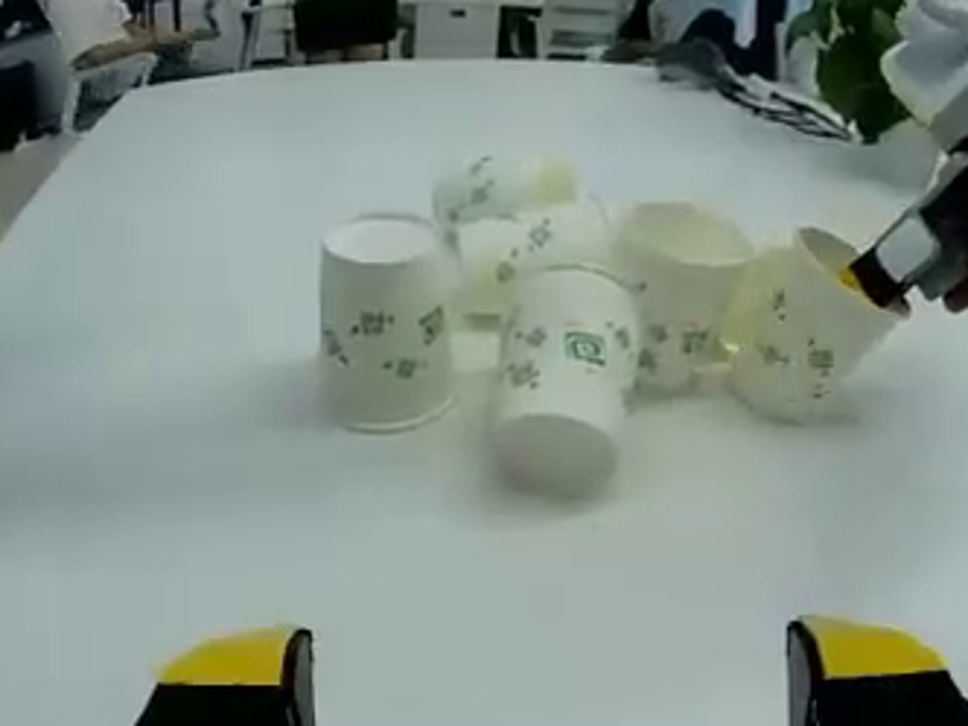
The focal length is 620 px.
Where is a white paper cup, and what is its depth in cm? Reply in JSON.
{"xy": [689, 295], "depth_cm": 28.9}
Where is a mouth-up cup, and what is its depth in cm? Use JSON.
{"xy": [488, 188], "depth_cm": 40.1}
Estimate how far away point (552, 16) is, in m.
2.662
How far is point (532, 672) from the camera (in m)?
0.195
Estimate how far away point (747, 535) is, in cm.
25.4
